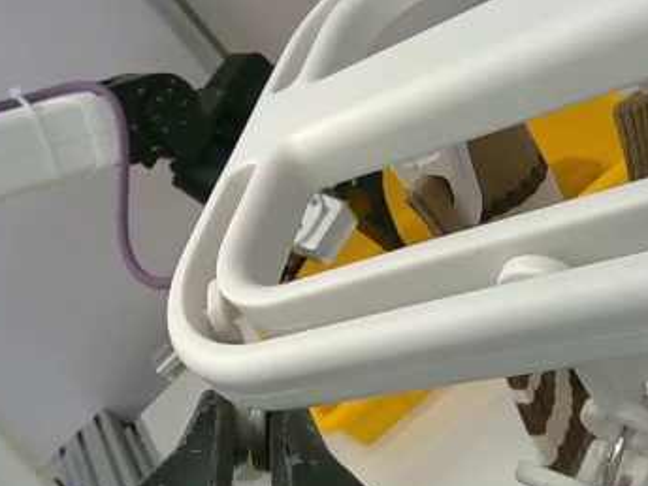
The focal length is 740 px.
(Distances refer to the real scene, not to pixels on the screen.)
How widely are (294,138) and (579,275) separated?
0.229 feet

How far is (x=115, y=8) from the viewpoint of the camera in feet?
2.450

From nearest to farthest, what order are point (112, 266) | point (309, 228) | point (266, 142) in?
point (266, 142) → point (309, 228) → point (112, 266)

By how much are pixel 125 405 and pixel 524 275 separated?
872mm

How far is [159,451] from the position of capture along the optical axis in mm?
782

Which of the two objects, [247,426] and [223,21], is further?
[223,21]

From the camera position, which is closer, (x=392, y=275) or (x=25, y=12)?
(x=392, y=275)

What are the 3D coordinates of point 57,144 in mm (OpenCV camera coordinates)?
(-186, -69, 511)

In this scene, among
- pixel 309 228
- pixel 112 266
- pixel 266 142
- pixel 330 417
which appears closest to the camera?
pixel 266 142

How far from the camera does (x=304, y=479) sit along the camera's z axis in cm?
9.5

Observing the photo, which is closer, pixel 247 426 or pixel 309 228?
pixel 247 426

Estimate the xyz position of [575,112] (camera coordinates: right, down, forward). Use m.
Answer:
(0.238, -0.123, 0.730)

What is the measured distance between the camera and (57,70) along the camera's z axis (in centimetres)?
74.2

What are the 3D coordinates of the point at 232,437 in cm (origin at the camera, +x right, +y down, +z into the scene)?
(-1.4, 3.0, 11.1)

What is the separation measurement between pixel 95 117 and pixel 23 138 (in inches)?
2.00

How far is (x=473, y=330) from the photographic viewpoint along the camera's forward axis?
10.2 cm

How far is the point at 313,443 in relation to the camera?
0.110m

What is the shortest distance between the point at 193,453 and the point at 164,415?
0.752 m

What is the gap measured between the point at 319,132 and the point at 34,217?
70.6 centimetres

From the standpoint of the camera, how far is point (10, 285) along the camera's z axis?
79.5cm

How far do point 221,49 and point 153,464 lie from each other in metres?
0.446

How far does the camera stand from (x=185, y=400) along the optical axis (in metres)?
0.815

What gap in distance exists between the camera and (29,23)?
716 millimetres
